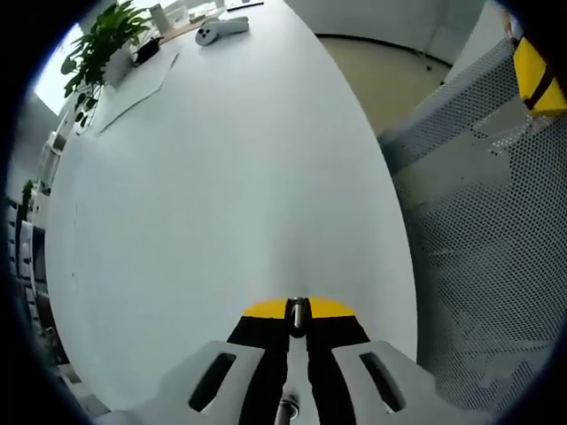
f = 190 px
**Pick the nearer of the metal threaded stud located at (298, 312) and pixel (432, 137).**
metal threaded stud located at (298, 312)

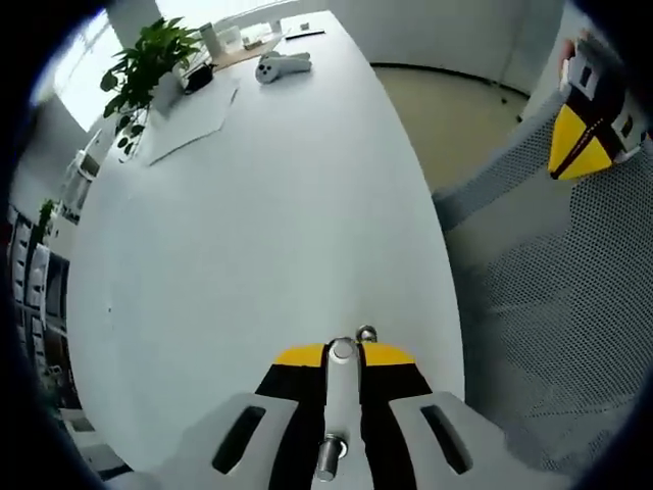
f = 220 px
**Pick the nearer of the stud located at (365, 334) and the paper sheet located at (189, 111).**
stud

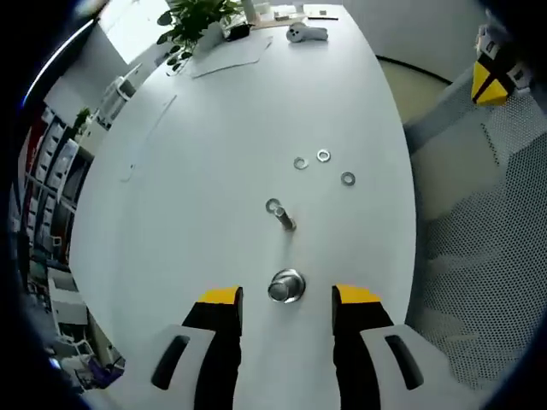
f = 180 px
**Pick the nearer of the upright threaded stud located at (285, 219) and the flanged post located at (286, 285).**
flanged post

